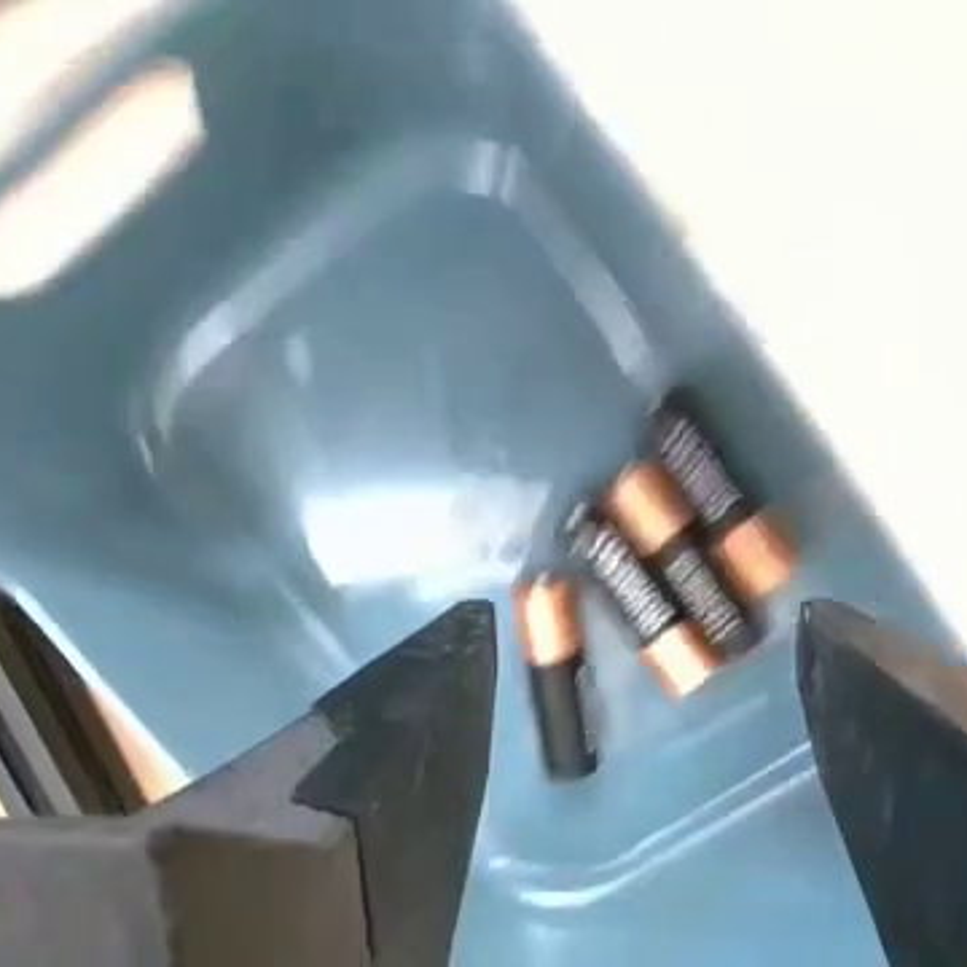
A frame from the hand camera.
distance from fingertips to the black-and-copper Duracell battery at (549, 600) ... 3.9 in
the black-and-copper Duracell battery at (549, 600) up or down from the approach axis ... down
